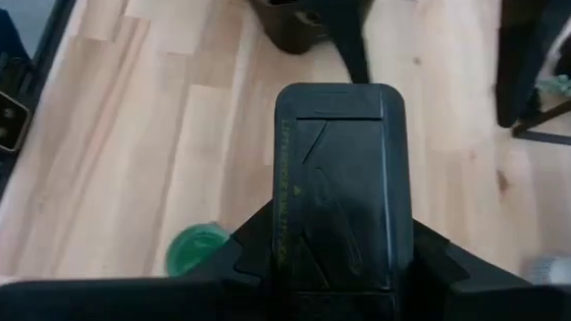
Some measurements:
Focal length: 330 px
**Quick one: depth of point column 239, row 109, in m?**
About 0.354 m.

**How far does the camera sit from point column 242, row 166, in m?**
About 0.337 m.

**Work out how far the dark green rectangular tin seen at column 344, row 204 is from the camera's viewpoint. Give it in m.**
About 0.072 m.

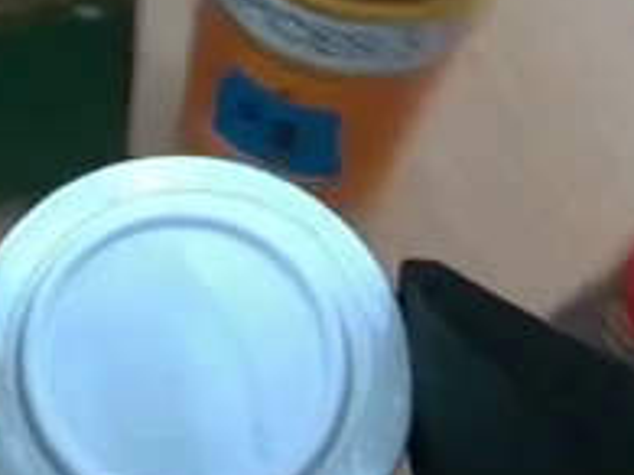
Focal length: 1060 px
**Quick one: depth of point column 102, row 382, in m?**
About 0.100 m.

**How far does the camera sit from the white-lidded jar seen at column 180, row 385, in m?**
About 0.101 m.

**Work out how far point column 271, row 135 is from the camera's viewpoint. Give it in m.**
About 0.185 m.

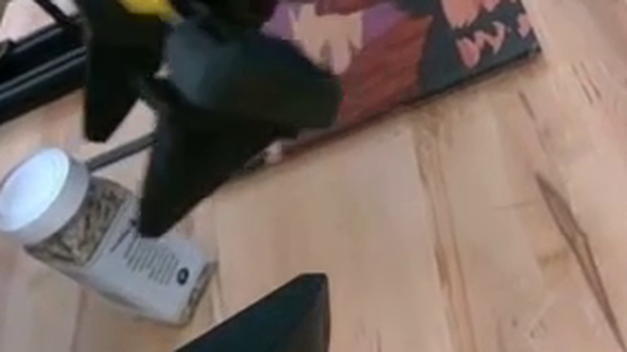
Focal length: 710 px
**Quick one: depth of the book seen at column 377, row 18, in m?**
About 0.442 m.

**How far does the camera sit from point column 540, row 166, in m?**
About 0.336 m.

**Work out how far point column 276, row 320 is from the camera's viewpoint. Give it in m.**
About 0.086 m.

